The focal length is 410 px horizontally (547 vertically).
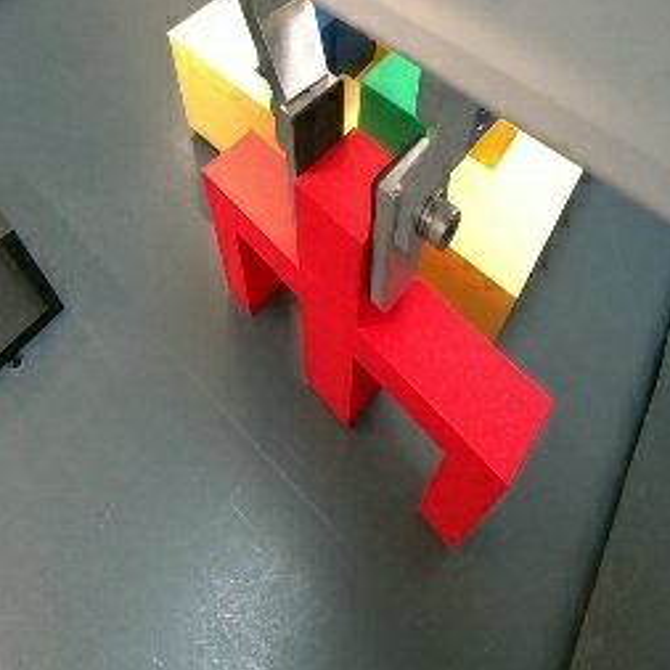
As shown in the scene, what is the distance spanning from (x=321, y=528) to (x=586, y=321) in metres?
0.177

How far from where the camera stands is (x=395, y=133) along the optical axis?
192 millimetres

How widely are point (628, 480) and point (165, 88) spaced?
1.139 feet

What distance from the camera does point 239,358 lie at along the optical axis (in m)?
0.221

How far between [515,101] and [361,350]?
10.3 centimetres

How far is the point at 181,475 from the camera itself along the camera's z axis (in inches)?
7.69

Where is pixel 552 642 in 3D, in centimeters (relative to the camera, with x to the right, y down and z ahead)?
(9.2, 9.7, 17.4)

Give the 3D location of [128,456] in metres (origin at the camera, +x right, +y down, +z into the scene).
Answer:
(-0.100, 0.044, 0.197)

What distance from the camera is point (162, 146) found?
0.932 feet

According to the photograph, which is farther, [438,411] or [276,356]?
[276,356]

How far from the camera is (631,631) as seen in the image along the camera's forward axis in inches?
6.23

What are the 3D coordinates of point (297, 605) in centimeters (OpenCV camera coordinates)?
(-1.6, 8.7, 17.6)

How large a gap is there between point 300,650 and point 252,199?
5.75 inches

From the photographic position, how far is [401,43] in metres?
0.078

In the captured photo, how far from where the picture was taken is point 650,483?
18.7 cm

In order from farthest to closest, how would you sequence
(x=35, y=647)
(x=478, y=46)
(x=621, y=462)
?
(x=621, y=462), (x=35, y=647), (x=478, y=46)

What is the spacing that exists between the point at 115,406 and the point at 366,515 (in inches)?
5.20

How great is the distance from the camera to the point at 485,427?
140 mm

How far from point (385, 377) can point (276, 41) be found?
9.4 cm

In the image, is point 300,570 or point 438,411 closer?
point 438,411

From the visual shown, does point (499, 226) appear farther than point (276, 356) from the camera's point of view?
No

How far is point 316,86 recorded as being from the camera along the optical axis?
0.448 ft

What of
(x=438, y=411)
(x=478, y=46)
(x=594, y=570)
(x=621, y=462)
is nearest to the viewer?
(x=478, y=46)
